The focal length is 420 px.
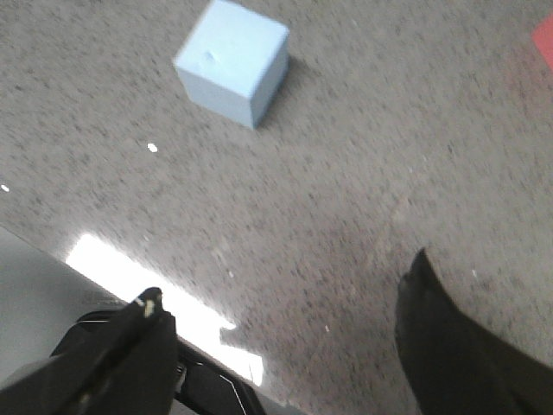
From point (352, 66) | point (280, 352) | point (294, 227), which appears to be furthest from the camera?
point (352, 66)

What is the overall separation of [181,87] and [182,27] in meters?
0.056

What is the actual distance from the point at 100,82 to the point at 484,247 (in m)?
0.332

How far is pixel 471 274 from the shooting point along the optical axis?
318 mm

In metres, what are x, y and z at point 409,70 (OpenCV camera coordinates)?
(0.113, -0.106, 0.357)

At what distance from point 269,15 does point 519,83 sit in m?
0.217

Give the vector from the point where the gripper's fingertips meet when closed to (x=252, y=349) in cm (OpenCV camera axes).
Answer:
(-1.8, 7.7, 19.0)

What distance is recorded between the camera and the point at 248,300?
1.032 ft

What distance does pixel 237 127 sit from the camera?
34.6cm

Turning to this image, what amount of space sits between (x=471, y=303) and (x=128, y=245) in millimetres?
258

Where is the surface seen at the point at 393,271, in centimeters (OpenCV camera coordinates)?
(9.0, 5.5, 31.9)

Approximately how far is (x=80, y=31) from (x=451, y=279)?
1.189 ft

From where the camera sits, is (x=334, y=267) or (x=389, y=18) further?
(x=389, y=18)

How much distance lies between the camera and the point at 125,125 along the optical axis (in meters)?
0.346

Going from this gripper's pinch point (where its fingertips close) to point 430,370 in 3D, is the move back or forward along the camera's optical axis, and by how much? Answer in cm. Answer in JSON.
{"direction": "back", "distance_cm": 2.4}

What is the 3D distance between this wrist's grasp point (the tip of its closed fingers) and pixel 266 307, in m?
0.203

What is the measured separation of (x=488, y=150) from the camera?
34.1 centimetres

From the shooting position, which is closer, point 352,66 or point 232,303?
point 232,303

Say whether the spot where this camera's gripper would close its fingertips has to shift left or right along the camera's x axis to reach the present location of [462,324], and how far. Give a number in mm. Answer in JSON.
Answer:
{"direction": "right", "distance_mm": 35}

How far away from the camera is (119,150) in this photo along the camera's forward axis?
1.121 ft

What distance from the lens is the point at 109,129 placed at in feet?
1.134

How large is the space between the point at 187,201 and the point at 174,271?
0.055 meters

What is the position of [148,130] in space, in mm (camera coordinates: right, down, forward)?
(-102, -54, 345)

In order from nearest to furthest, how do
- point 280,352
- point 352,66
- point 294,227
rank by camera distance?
point 280,352 → point 294,227 → point 352,66

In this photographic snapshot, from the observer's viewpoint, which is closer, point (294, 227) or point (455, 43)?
point (294, 227)

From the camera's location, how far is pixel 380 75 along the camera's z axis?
1.169ft

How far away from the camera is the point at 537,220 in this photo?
328 mm
